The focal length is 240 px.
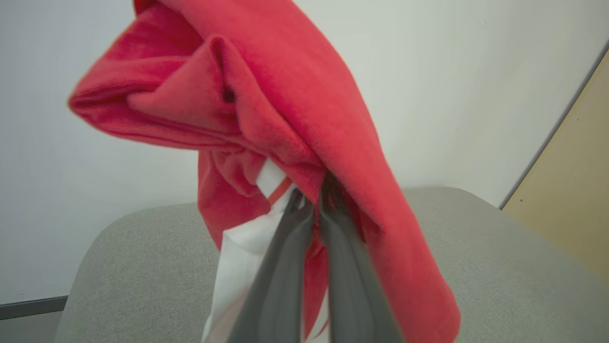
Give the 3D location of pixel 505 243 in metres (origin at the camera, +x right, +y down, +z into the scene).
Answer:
(0.385, 0.142, 0.445)

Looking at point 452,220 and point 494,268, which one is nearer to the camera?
point 494,268

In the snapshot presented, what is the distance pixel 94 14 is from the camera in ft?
0.93

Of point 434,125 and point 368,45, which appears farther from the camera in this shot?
point 434,125

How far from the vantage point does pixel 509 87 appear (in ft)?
2.06

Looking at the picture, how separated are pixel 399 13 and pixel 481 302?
0.47 metres

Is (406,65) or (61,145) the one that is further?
(406,65)

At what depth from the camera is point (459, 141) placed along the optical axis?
27.28 inches

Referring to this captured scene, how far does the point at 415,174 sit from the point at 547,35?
1.536 feet

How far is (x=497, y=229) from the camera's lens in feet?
1.58

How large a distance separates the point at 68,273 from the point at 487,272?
2.776ft

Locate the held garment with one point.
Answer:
(285,95)

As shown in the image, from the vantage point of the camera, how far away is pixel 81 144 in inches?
14.47

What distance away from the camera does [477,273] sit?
1.150ft

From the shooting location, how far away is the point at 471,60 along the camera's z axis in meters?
0.53

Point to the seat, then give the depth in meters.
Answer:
(499,248), 0.422 meters

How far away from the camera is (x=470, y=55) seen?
519 mm

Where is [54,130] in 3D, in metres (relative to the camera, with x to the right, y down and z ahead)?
(-0.384, -0.059, 0.342)

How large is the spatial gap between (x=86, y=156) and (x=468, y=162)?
987 millimetres
